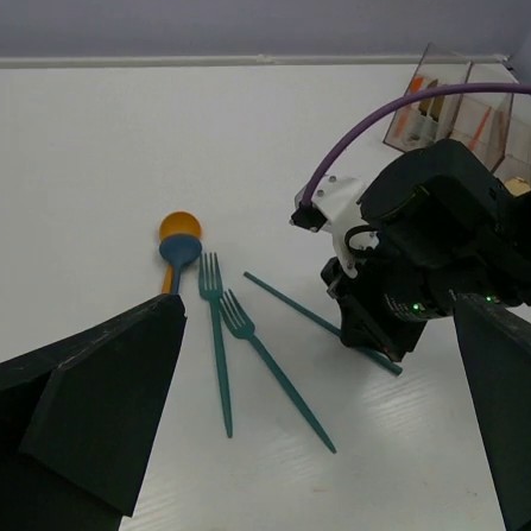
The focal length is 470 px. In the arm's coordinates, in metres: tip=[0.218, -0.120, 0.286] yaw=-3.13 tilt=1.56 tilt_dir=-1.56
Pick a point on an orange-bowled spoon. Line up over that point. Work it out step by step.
Orange-bowled spoon: at (179, 221)
Going straight down, the gripper lands at: (237, 488)
Error right in the image: about -0.091 m
Error up in the image: about 0.245 m
Image right, in the arm's axes = (cos(yaw), sin(yaw)) = (cos(-3.13), sin(-3.13)) = (-1.000, -0.012)
Image up, in the arm's axes = (-sin(yaw), cos(yaw)) = (0.012, -1.000)
Move = error right * image right + error up * image up = -0.091 * (-1.000, -0.012) + 0.245 * (0.012, -1.000) = (0.094, -0.244) m
Target = tip + move = (0.218, -0.120) + (0.094, -0.244) = (0.312, -0.364) m
Distance to move = sqrt(0.094^2 + (-0.244)^2) = 0.261 m
Lined up to begin with (within 0.02 m)? 0.261 >= 0.02, so no
